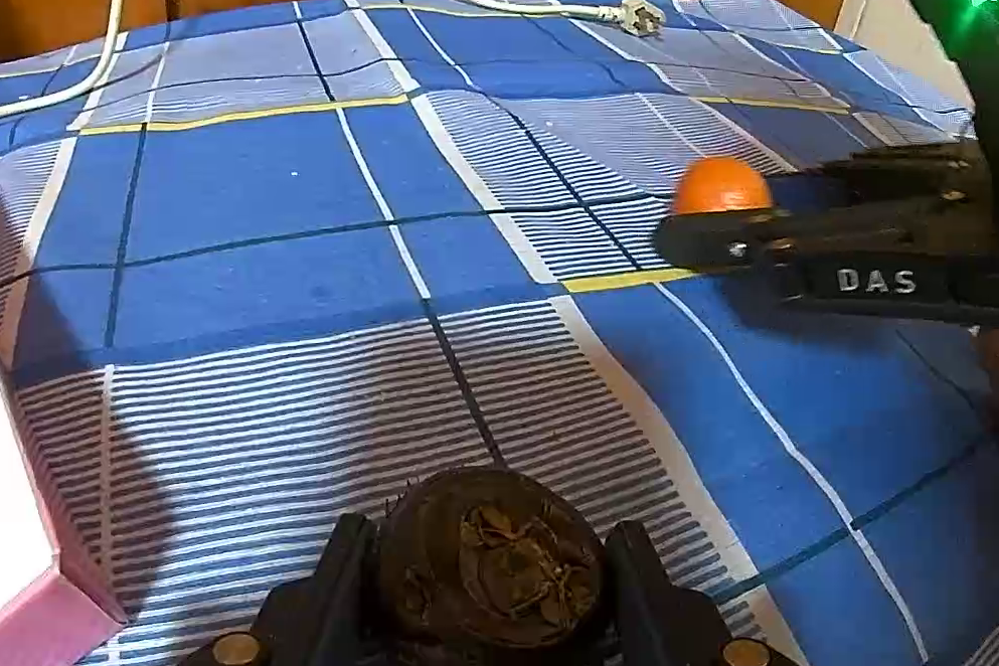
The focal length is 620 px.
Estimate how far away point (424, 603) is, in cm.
9.6
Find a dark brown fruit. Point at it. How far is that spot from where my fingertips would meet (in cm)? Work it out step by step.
Where the fingertips would meet: at (487, 532), depth ≈ 13.1 cm
Dark brown fruit: at (490, 593), depth ≈ 9.6 cm
Forward = object depth - fingertip depth = 9.6 - 13.1 = -3.5 cm
Right of the fingertips ≈ 0.1 cm
Down from the fingertips ≈ 0.1 cm
Distance = sqrt(forward^2 + right^2 + down^2) = sqrt((-3.5)^2 + 0.1^2 + 0.1^2) = 3.5 cm
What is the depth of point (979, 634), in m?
0.117
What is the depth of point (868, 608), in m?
0.121
